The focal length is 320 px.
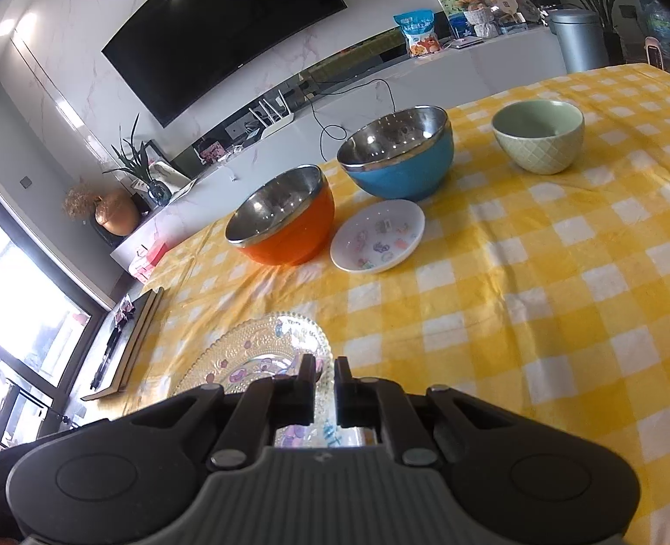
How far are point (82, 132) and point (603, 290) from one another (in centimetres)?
256.1

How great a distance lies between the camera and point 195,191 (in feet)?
5.445

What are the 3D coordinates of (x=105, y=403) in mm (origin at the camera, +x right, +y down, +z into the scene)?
(-352, 198, 377)

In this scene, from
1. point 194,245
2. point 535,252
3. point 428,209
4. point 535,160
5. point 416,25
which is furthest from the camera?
point 416,25

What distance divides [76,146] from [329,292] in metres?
2.447

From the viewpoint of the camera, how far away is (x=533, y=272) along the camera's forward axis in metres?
0.200

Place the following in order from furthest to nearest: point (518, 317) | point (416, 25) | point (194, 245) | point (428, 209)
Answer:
point (416, 25)
point (194, 245)
point (428, 209)
point (518, 317)

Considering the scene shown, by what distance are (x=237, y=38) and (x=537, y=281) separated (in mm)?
1643

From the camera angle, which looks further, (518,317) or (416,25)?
(416,25)

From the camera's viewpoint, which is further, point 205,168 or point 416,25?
point 205,168

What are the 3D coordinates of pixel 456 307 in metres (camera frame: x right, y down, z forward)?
(0.085, 0.024, 0.216)

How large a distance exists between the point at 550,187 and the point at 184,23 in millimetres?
1731

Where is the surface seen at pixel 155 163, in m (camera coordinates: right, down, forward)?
(-1.082, -0.674, 1.683)

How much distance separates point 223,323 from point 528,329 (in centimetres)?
30.5

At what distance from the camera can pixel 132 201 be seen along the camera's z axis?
194.5cm

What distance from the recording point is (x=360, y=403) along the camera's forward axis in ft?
0.289

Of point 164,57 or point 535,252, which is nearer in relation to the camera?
point 535,252

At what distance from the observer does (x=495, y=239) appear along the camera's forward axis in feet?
0.780

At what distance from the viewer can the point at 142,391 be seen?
0.346m

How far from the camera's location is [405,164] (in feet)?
0.886

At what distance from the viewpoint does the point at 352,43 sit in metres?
1.313

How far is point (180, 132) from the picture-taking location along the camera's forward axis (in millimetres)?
1660

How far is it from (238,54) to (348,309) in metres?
1.568
